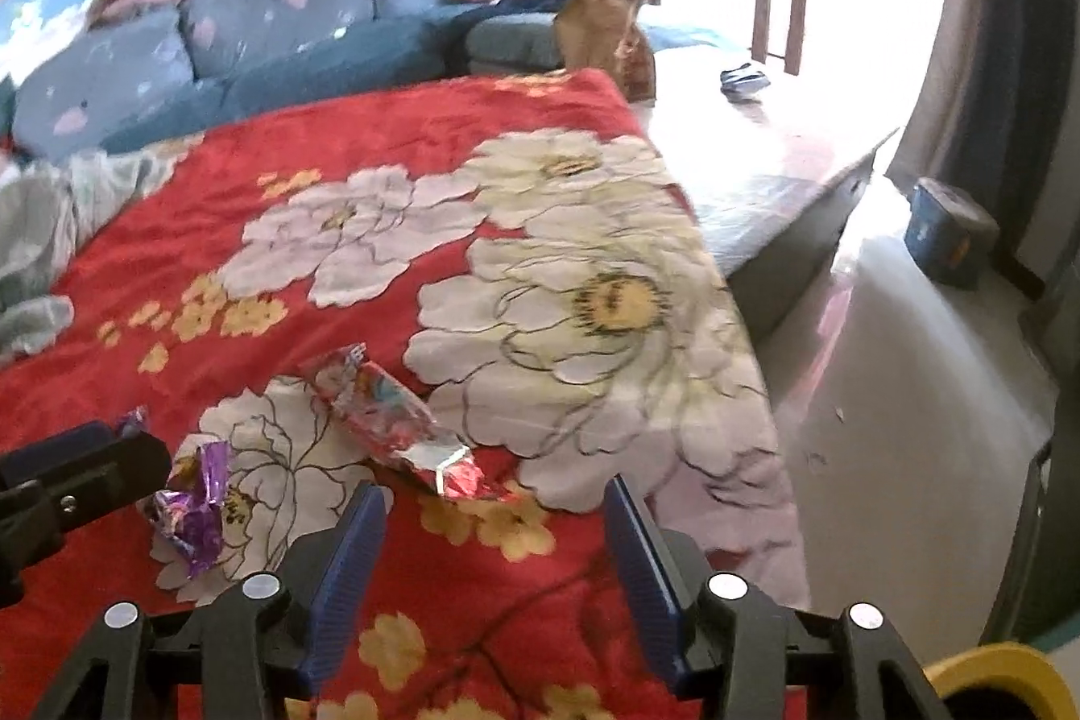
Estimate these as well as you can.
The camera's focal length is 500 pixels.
How wide does the red wrapper at <392, 425> measure? The true width of the red wrapper at <392, 425> is 2.5 cm.
What distance is the paper bag from the camera at? From where the picture was taken, the paper bag is about 70.6 cm away.
Given the blue sofa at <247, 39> and the red wrapper at <392, 425>, return the one closer to the camera. Of the blue sofa and the red wrapper at <392, 425>, nearest the camera position is the red wrapper.
Please determine how far apart the purple wrapper at <195, 514> and the paper bag at <597, 22> are. The purple wrapper at <195, 514> and the paper bag are 92.4 cm apart.
Could you estimate how far the purple wrapper at <195, 514> is from the camera? The estimated depth of the purple wrapper at <195, 514> from the camera is 15.0 cm.
